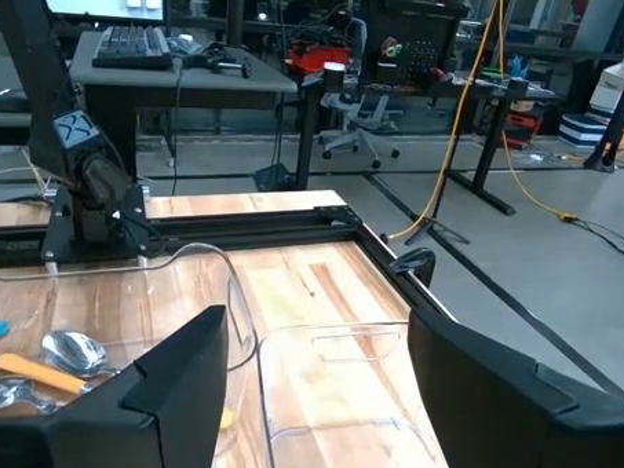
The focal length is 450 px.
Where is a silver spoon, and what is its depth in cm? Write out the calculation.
Pixel: (76, 353)
Edge pixels: (72, 373), (89, 337)
Size in the image = sqrt((89 - 72)^2 + (373 - 337)^2) = 40 px
Physical size ≈ 3.7 cm
Depth = focal length * physical size / size in the image = 450 * 3.7 / 40 = 41.6 cm
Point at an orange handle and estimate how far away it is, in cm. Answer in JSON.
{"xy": [11, 362], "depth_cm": 39.4}
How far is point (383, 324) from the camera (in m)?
0.515
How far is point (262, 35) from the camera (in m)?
2.849
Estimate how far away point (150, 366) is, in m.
0.071
